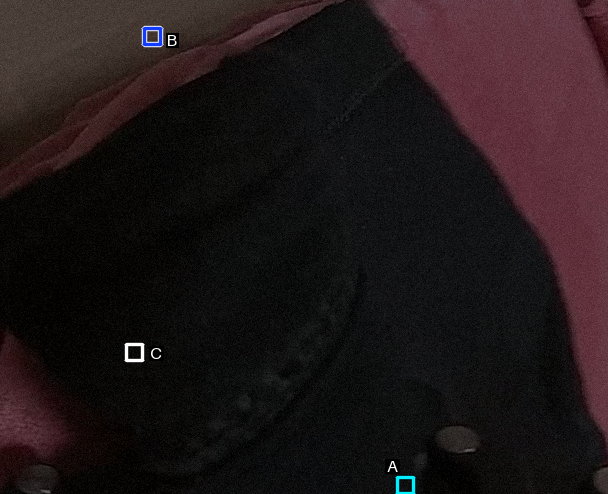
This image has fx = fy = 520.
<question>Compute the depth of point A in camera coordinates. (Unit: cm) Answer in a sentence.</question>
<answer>Its depth is about 8.0 centimeters.</answer>
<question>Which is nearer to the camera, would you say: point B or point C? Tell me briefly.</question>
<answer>point C</answer>
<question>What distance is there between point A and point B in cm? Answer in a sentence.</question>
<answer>The distance is about 70.7 centimeters.</answer>
